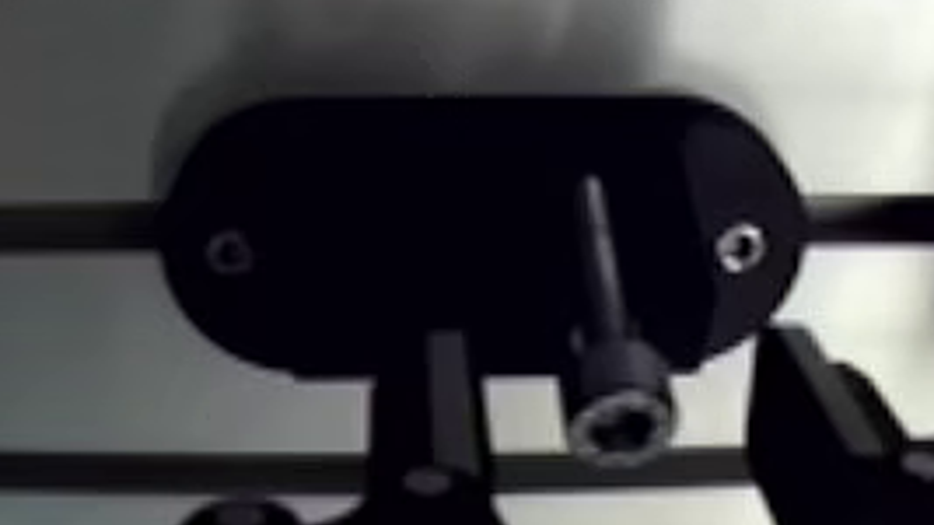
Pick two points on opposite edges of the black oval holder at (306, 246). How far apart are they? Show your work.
True size ≈ 10.5 cm
Opposite edges: (155, 241), (806, 230)
Size in pixels = √((806 - 155)² + (241 - 230)²) = 651 px
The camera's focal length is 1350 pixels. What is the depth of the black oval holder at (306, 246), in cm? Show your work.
Distance = focal length × true size / size in pixels = 1350 × 10.5 / 651 = 21.8 cm
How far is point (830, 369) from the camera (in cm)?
16.1
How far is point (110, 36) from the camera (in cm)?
20.9
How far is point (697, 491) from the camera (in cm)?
24.6
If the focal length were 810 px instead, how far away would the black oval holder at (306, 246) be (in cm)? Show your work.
Distance = focal length × true size / size in pixels = 810 × 10.5 / 651 = 13.1 cm
